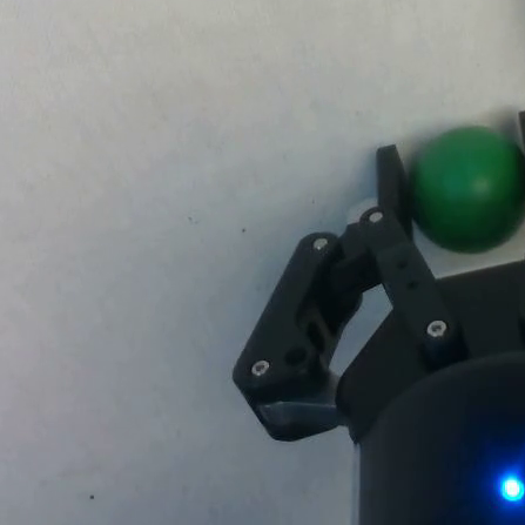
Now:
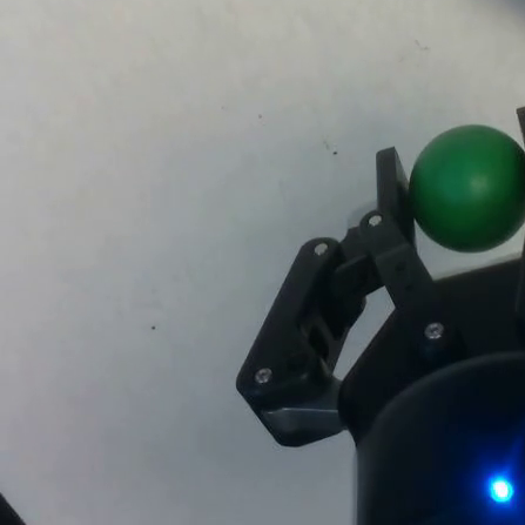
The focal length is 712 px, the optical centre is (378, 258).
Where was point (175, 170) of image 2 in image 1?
[120, 303]
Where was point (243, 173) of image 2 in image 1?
[218, 302]
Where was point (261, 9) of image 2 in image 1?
[247, 90]
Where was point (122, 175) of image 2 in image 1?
[42, 312]
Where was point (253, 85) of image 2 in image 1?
[234, 190]
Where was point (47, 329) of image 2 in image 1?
out of view
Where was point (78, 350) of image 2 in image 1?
out of view
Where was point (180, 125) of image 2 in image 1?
[127, 244]
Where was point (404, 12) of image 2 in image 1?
[452, 92]
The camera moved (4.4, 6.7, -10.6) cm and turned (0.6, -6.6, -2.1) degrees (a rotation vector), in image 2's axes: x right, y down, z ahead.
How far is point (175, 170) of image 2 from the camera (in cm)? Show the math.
In image 1: (120, 303)
Lens distortion: small
Corrected for the turn = (120, 303) rotated by (-0.6, 6.6, 2.1) degrees = (208, 301)
Parallax in y = 301 - 170 = 131 px
Pixels from centre = 301 - 258 = 43 px
Depth = (focal length · move down - pixels from centre · move ahead) / parallax = (712 · 6.7 - 43 · (-10.6)) / 131 = (4770.4 - (-455.8)) / 131 = 5226.2 / 131 = 39.9 cm
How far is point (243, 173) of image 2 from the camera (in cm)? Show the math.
In image 1: (218, 302)
Lens distortion: small
Corrected for the turn = (218, 302) rotated by (-0.6, 6.6, 2.1) degrees = (301, 304)
Parallax in y = 304 - 173 = 131 px
Pixels from centre = 304 - 258 = 46 px
Depth = (focal length · move down - pixels from centre · move ahead) / parallax = (712 · 6.7 - 46 · (-10.6)) / 131 = (4770.4 - (-487.6)) / 131 = 5258 / 131 = 40.1 cm
